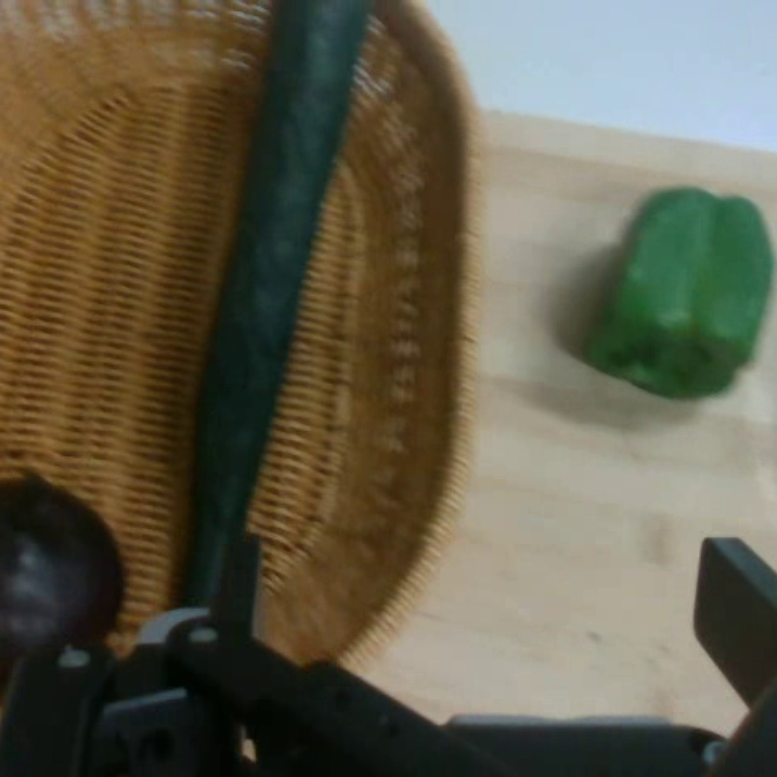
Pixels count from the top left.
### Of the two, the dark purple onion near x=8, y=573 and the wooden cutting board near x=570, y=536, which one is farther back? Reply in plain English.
The more distant is the wooden cutting board.

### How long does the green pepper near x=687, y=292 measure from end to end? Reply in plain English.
Around 8.8 cm long.

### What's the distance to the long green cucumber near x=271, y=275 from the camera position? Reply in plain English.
38.2 cm.

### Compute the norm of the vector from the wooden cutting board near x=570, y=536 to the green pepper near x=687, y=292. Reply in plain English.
roughly 11.2 cm

